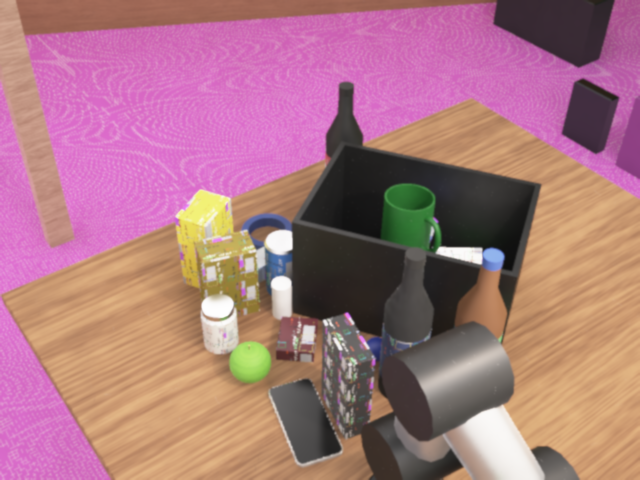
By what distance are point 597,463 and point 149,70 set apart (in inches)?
113.13

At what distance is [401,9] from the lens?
412.3 centimetres

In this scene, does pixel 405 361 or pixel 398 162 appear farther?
pixel 398 162

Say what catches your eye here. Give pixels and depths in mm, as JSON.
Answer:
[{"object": "jar", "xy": [219, 324], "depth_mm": 1363}, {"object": "box", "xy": [346, 374], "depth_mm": 1190}]

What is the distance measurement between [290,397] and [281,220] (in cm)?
44.5

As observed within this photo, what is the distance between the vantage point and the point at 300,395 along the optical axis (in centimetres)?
134.1

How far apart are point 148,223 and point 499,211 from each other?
5.271ft

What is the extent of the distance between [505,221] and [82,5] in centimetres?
294.4

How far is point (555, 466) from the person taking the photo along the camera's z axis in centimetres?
102.2

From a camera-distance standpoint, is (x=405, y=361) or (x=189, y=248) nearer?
(x=405, y=361)

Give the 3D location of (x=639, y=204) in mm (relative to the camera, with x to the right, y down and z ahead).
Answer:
(698, -78, 1756)

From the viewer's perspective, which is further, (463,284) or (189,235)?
(189,235)

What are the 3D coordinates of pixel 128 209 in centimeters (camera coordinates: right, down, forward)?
(-68.3, -10.9, 286.3)

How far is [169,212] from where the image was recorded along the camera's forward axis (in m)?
2.853

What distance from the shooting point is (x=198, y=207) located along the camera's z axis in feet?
4.804

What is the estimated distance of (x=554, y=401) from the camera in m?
1.348

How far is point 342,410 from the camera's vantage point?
125.8 cm

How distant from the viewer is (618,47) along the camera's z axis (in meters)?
3.835
